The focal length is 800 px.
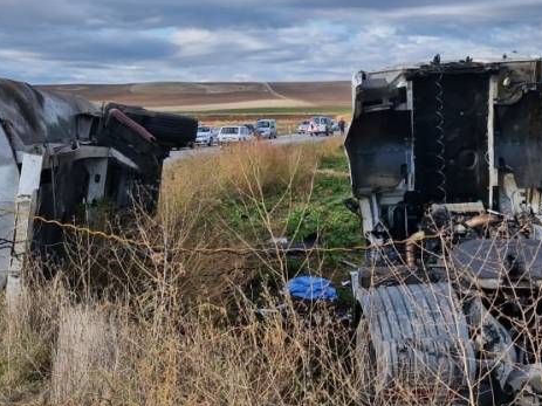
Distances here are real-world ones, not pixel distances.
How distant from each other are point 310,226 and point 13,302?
7.47 metres

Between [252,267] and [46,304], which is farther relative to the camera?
[252,267]

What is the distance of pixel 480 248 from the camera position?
5.28m

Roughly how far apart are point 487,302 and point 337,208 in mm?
10561

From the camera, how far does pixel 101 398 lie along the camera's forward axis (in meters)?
4.60

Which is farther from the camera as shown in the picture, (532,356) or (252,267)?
(252,267)

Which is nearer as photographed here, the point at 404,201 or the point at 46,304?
the point at 46,304

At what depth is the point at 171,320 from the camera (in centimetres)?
470

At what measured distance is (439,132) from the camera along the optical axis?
25.9 feet

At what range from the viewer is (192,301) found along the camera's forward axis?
20.8 feet

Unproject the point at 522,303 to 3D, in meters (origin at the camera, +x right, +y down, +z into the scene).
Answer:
(1.52, 0.61, 4.88)

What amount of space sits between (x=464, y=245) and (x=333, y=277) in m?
3.38

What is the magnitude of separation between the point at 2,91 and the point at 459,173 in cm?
445

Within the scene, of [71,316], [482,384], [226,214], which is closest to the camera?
[482,384]

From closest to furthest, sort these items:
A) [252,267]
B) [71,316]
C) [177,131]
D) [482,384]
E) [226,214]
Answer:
[482,384]
[71,316]
[252,267]
[177,131]
[226,214]

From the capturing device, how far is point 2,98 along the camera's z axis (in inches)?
288

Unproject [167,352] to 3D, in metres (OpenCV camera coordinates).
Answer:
(-0.56, 0.82, 4.34)

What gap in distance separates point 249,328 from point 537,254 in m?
2.14

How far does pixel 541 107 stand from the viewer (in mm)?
7599

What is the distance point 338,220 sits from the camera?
1380 cm

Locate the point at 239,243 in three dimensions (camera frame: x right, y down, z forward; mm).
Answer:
(-310, 402, 7828)

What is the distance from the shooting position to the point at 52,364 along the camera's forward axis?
18.8ft

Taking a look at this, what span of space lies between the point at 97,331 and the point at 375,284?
1.91 meters
